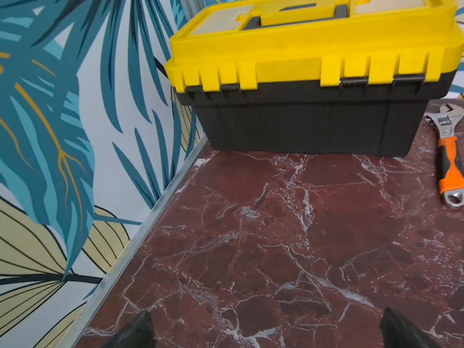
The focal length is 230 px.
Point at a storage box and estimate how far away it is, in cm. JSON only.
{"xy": [313, 70], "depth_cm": 27.1}
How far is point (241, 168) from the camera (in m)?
0.402
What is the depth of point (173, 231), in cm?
34.5
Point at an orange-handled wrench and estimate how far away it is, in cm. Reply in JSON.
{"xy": [445, 119], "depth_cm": 37.1}
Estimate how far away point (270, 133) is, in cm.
37.3
